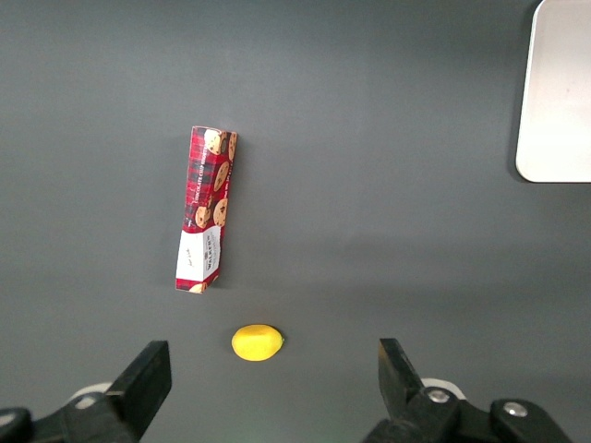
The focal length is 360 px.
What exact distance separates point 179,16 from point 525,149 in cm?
54.2

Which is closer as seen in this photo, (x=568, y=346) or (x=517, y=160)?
(x=517, y=160)

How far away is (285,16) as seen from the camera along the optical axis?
1.645 ft

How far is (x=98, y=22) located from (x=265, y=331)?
20.31 inches

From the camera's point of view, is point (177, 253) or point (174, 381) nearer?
point (177, 253)

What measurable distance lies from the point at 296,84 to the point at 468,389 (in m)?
0.607

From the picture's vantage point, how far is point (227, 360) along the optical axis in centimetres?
60.8

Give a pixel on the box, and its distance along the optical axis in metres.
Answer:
(204, 209), 0.483 metres

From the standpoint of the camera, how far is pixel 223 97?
52.3 cm

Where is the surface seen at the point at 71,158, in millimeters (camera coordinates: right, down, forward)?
(-343, -103, 538)

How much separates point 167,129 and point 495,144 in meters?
0.492

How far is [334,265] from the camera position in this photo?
1.893ft

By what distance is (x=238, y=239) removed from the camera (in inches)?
22.40

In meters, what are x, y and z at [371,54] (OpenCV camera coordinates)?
(0.106, -0.246, 0.512)

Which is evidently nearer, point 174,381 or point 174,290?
point 174,290

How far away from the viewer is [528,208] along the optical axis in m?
0.559

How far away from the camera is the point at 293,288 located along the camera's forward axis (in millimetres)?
585

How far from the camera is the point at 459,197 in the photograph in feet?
1.823

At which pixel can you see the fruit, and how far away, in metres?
(258, 343), 0.561 metres
